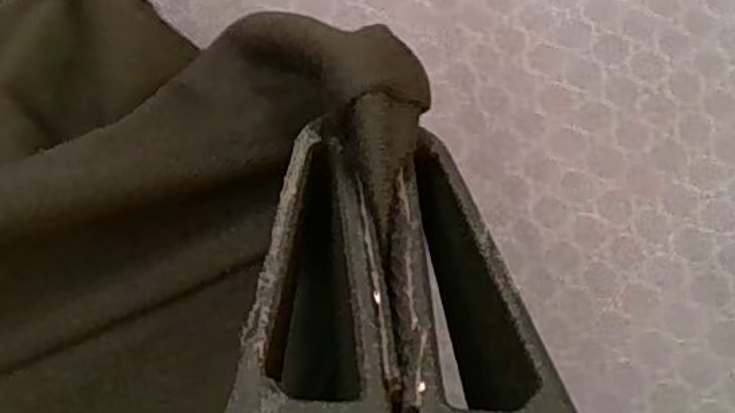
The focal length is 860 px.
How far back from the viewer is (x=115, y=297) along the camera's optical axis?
143 millimetres

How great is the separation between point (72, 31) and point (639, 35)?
0.110 meters

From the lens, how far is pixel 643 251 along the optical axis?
16.1 centimetres

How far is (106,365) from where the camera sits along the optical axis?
14.2cm

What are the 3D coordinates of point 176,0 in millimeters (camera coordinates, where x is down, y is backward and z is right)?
(-41, -167, -38)

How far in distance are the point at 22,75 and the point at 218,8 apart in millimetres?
41

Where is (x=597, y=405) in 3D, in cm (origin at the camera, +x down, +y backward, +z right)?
(3.4, -15.1, 3.9)

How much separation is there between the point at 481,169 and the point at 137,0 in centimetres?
7.2

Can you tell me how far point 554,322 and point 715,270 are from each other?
1.24 inches

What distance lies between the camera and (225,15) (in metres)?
0.168

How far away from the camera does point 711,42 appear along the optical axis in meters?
0.176

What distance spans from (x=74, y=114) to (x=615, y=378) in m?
0.105

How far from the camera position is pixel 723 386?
154 millimetres

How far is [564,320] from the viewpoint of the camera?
15.5 cm

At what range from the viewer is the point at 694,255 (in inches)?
6.35

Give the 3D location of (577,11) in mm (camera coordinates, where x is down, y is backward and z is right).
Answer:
(-39, -176, 42)

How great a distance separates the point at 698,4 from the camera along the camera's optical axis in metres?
0.179

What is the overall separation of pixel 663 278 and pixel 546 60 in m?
0.047
